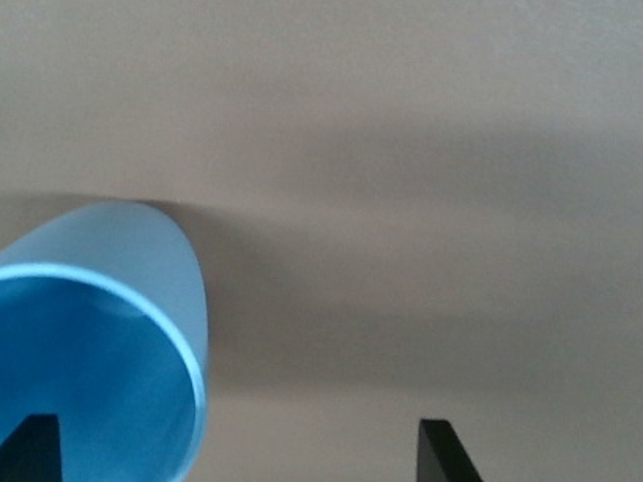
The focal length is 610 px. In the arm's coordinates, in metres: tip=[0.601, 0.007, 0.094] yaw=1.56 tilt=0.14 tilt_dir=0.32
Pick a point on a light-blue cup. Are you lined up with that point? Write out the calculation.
Light-blue cup: pixel (79, 325)
Where the gripper would land: (245, 297)
Gap right in the image ≈ -0.067 m
Gap up in the image ≈ -0.006 m
Image right, in the arm's axes = (cos(yaw), sin(yaw)) = (cos(1.56), sin(1.56)) = (0.011, 1.000)
Image up, in the arm's axes = (-sin(yaw), cos(yaw)) = (-1.000, 0.011)
Move = gap right * image right + gap up * image up = -0.067 * (0.011, 1.000) + (-0.006) * (-1.000, 0.011) = (0.005, -0.067) m
Goal = tip + move = (0.601, 0.007) + (0.005, -0.067) = (0.606, -0.060) m
Length of the move = sqrt(0.005^2 + (-0.067)^2) = 0.067 m
Lined up (within 0.02 m)? 0.067 >= 0.02, so no
